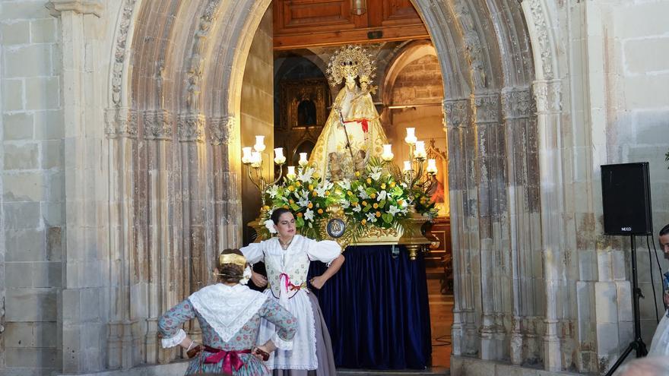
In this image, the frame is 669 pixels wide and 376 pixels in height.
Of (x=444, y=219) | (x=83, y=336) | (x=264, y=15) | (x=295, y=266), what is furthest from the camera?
(x=444, y=219)

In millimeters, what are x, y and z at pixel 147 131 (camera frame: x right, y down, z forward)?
(-1773, -542, 8320)

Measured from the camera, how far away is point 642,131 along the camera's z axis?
22.4 ft

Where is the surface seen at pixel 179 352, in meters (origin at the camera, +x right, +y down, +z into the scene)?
(-1.49, 1.57, 8.38)

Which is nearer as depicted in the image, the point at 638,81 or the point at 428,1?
the point at 638,81

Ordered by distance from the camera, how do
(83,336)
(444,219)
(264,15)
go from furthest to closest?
(444,219) → (264,15) → (83,336)

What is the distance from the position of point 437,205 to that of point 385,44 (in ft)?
9.78

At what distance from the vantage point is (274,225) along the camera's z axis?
21.9 ft

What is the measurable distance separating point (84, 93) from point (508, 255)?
160 inches

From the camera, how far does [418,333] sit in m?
8.30

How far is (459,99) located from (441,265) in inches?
275

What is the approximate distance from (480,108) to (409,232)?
1.41 m

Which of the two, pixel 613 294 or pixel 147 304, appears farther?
pixel 147 304

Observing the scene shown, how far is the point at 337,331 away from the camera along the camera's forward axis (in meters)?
8.52

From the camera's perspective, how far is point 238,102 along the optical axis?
9297 mm

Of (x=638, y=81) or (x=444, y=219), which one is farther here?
(x=444, y=219)

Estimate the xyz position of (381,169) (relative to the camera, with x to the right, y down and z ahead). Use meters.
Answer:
(0.47, -0.18, 8.76)

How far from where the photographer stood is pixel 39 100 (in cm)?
810

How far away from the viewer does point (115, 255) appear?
26.2 ft

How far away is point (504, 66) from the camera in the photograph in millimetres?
7520

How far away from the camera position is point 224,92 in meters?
9.04

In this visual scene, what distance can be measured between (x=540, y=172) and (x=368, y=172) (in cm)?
212

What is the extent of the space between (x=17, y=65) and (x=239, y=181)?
8.07 ft
